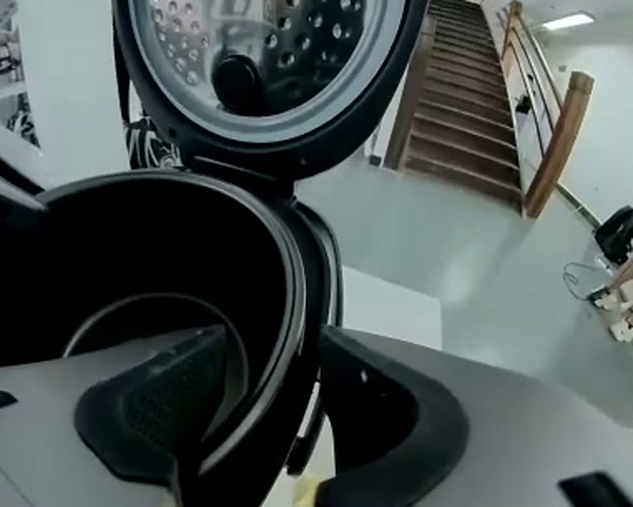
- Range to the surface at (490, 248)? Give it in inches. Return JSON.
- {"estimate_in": 65.0}
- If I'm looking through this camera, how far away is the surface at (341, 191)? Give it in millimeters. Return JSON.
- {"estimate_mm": 1838}
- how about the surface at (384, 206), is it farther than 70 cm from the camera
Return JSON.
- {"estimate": true}
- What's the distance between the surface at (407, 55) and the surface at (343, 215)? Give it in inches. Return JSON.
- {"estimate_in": 61.4}
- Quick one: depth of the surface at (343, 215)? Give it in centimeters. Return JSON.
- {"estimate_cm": 165.8}
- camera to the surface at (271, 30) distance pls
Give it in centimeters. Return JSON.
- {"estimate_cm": 12.7}
